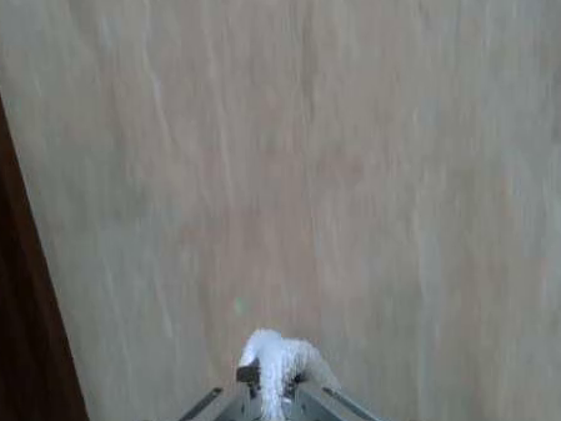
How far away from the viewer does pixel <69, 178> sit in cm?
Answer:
31.6
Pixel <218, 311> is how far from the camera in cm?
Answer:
33.0
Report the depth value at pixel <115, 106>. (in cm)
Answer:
30.2
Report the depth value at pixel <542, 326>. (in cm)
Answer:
32.5
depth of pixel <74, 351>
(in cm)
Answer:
34.8
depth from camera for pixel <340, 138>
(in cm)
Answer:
30.1
